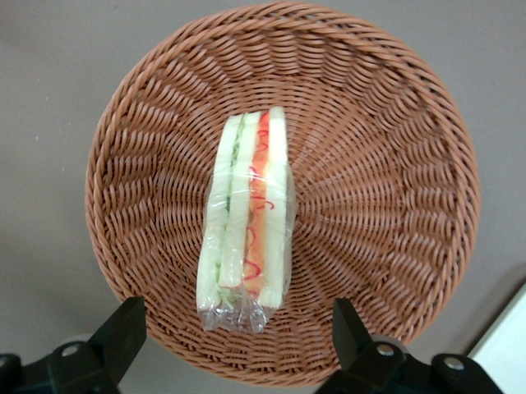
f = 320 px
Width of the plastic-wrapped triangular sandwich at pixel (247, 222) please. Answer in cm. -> Just about 5.7 cm.
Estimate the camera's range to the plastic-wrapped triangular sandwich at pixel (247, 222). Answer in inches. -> Maybe 7.6 in.
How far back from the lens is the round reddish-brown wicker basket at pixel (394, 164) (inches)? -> It's roughly 10.5 in from the lens.
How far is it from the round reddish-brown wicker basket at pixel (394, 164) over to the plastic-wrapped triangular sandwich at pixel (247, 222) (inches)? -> Roughly 5.8 in.
